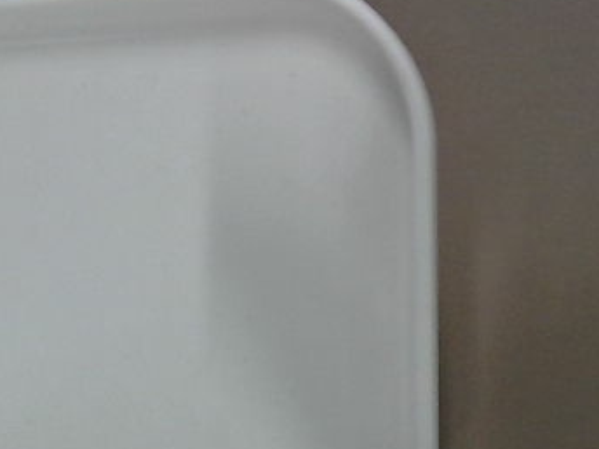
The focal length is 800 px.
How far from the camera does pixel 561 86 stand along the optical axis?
26.7cm

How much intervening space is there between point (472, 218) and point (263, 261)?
9.9cm

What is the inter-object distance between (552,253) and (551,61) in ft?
0.216

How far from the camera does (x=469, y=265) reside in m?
0.285

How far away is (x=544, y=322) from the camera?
0.901 feet

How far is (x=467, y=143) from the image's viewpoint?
0.283m

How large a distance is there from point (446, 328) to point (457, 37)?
0.105 meters

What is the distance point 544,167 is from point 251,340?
122mm

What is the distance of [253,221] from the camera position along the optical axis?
0.217 metres

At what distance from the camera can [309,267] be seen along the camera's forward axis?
0.699 feet

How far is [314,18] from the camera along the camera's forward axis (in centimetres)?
21.2

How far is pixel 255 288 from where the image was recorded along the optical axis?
21.6 centimetres

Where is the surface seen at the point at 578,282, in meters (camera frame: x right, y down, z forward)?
(0.095, 0.020, 0.269)

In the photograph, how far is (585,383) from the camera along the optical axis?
270 mm

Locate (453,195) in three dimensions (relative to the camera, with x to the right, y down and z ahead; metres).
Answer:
(0.055, -0.010, 0.286)

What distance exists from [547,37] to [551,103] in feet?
0.075

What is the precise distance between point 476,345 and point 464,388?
1.6 cm

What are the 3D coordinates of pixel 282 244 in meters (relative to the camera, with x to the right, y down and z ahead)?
(-0.004, 0.005, 0.215)
